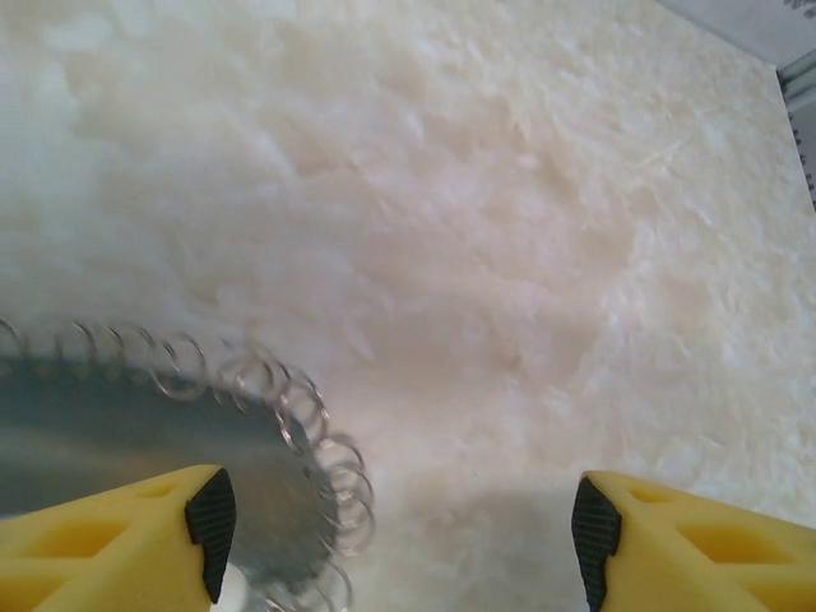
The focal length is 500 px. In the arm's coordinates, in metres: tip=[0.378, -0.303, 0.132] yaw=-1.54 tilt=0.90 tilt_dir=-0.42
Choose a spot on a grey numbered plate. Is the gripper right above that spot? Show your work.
Grey numbered plate: pixel (92, 434)
Where the gripper would land: (255, 485)
Offset right in the picture ≈ -0.057 m
Offset up in the picture ≈ 0.017 m
Picture right, in the arm's axes = (cos(yaw), sin(yaw)) = (cos(-1.54), sin(-1.54)) = (0.031, -1.000)
Picture up, in the arm's axes = (-sin(yaw), cos(yaw)) = (1.000, 0.031)
Move = offset right × picture right + offset up × picture up = -0.057 × (0.031, -1.000) + 0.017 × (1.000, 0.031) = (0.015, 0.058) m
Target = tip + move = (0.378, -0.303) + (0.015, 0.058) = (0.393, -0.245) m
Distance to move = √(0.015² + 0.058²) = 0.060 m
Lined up (within 0.02 m)? 0.060 ≥ 0.02, so no
